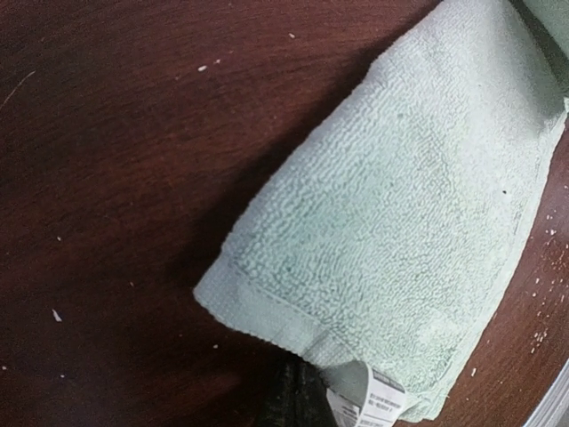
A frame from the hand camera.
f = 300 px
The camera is 3.5 inches above the table.
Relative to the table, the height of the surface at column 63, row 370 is 0.0 inches.
